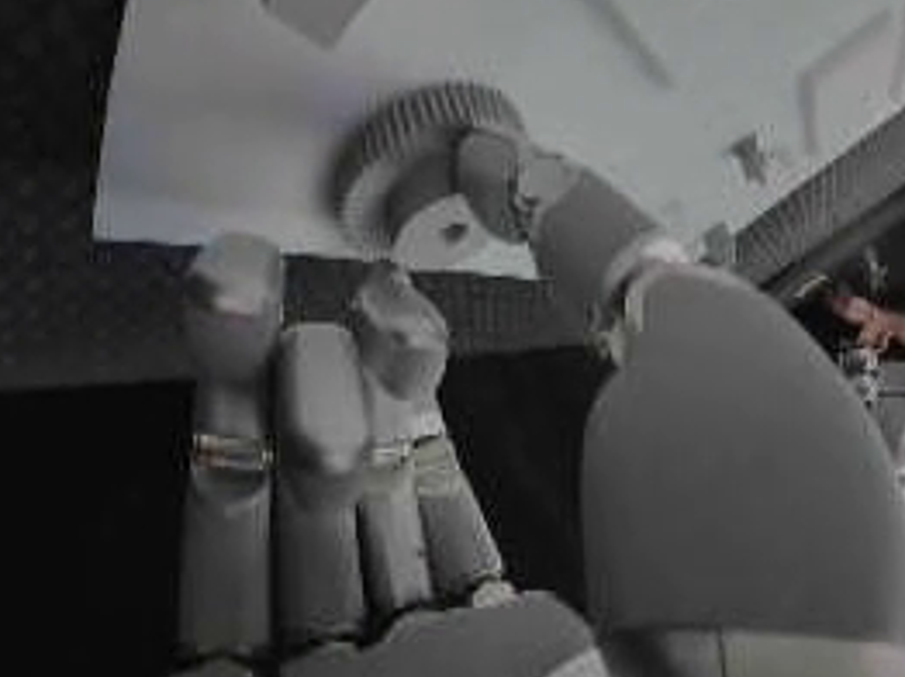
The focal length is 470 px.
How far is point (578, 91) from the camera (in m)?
0.134
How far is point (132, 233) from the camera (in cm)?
9.8
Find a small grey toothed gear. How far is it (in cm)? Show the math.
Position in the image: (423, 126)
Edges: (338, 222), (486, 86)
Apparent span = √((486 − 338)² + (222 − 86)²) = 201 px
Actual span ≈ 4.8 cm
Depth = focal length × actual span / apparent span = 470 × 4.8 / 201 = 11.2 cm
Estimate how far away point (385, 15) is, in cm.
8.6
